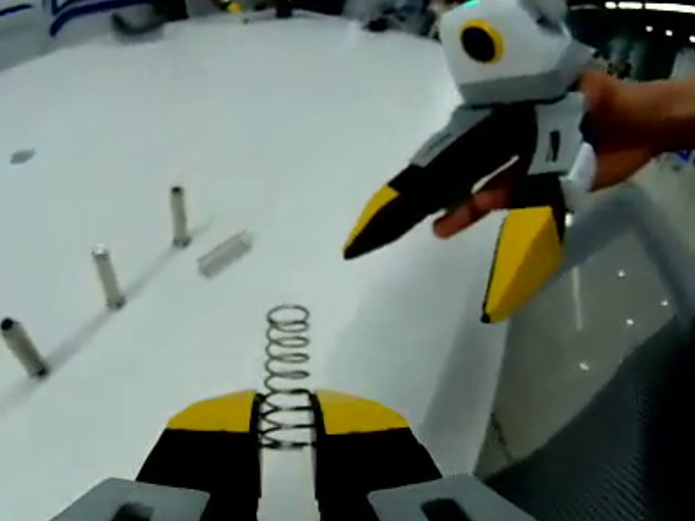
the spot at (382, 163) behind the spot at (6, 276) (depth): 26 centimetres
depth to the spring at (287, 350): 26 centimetres
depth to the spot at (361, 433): 9 centimetres
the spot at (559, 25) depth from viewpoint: 15 centimetres
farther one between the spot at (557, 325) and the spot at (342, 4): The spot at (342, 4)
